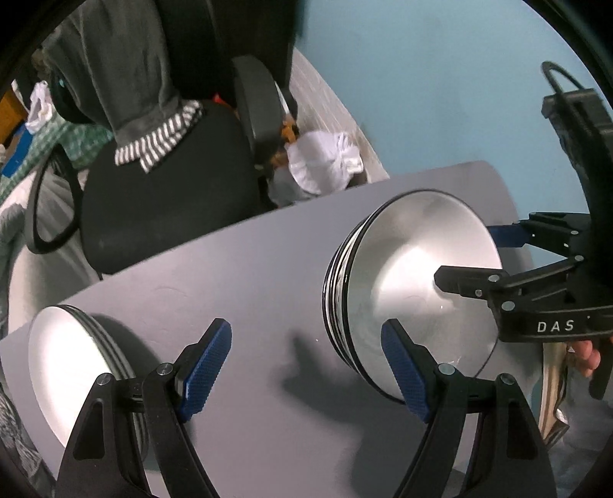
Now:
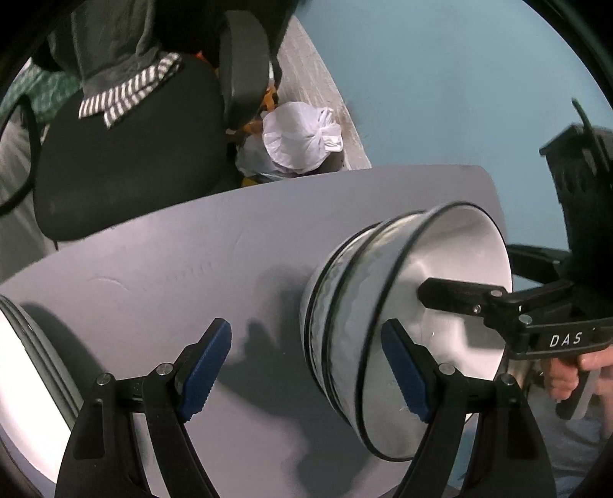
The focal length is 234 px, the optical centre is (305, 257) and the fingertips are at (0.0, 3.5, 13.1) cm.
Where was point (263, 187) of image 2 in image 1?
[287, 208]
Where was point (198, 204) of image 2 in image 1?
[233, 229]
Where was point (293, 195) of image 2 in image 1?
[311, 212]
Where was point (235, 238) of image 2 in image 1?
[269, 251]
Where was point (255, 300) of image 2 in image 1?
[292, 302]
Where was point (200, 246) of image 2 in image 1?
[242, 260]
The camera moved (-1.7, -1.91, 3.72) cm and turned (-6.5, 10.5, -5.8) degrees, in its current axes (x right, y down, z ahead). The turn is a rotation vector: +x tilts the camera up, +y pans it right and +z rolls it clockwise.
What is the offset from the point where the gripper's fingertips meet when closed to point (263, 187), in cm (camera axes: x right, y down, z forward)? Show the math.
Match in image 1: (287, 208)
Lens distortion: too large to triangulate
Depth by eye ~ 15.5 cm
Right of the camera ~ -2.9 cm
Down from the camera ~ -4.9 cm
Offset = (right, down, depth) - fingertips = (-2.9, -4.9, 15.5) - (0.0, 3.5, 13.1) = (-2.9, -8.4, 2.4) cm
Between the fingers? no
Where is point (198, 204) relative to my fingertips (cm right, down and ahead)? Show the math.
Match in image 1: (233, 229)
Lens distortion: too large to triangulate
Depth by eye ~ 14.0 cm
Right of the camera ~ -7.1 cm
Down from the camera ~ -3.5 cm
Offset = (right, down, depth) - fingertips = (-7.1, -3.5, 14.0) - (0.0, 3.5, 13.1) = (-7.1, -7.0, 0.9) cm
Between the fingers? no
